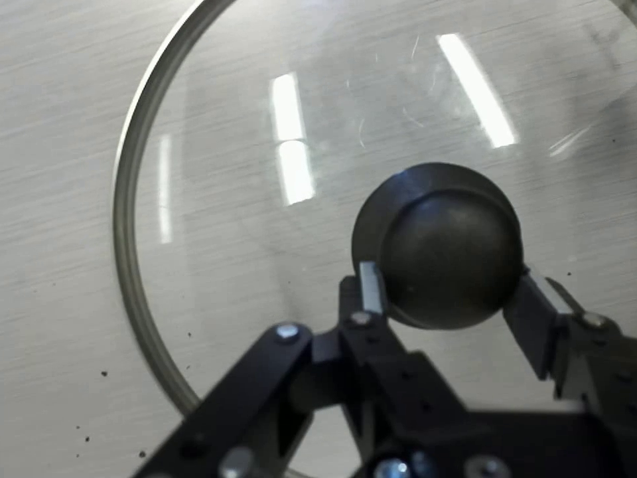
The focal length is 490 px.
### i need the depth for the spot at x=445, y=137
approximately 12.0 in

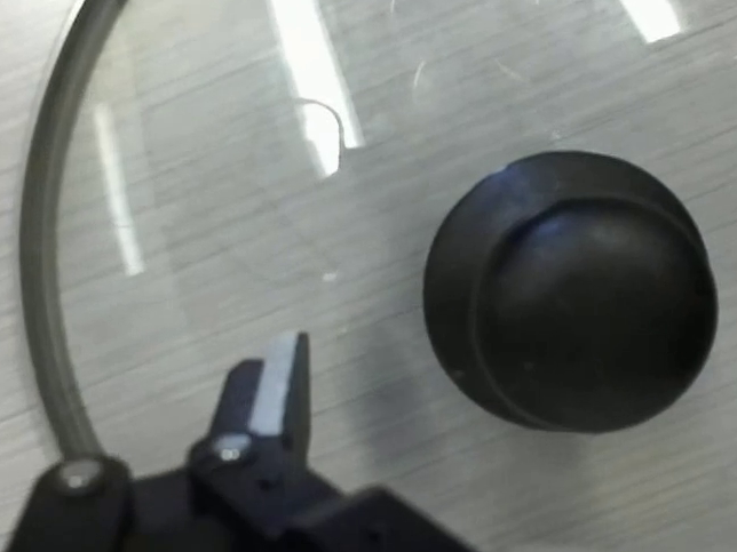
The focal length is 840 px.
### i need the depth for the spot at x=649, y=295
approximately 5.9 in

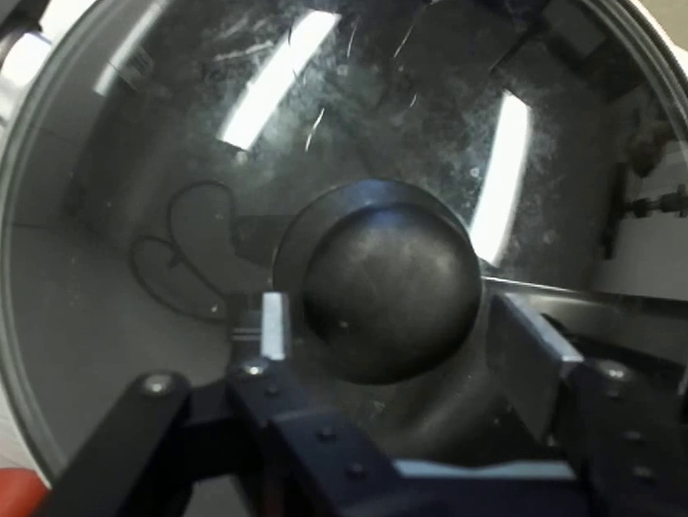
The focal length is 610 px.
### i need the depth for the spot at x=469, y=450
approximately 8.6 in

